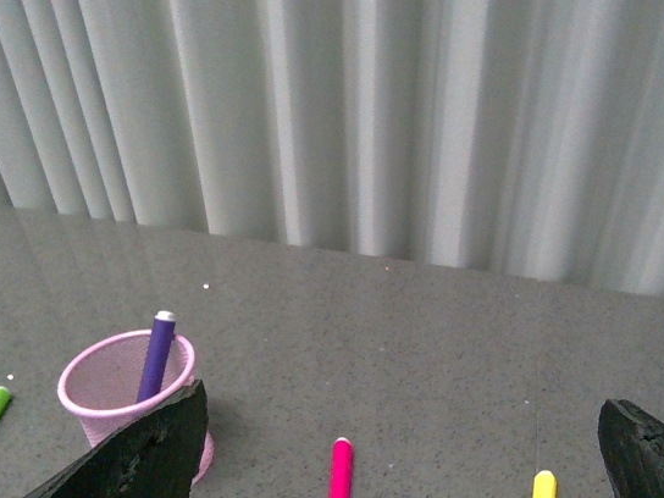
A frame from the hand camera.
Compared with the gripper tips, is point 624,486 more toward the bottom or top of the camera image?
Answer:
Bottom
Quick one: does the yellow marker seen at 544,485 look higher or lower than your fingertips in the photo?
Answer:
Lower
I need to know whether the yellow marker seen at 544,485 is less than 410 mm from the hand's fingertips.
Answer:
Yes
